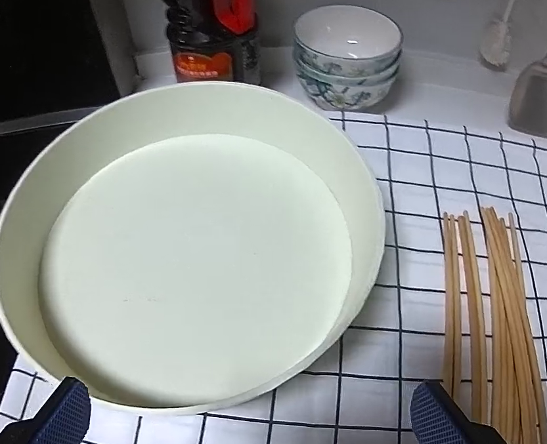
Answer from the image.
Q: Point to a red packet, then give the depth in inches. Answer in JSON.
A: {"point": null, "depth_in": null}
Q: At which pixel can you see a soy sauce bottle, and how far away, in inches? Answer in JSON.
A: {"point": [212, 1], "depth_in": 14}
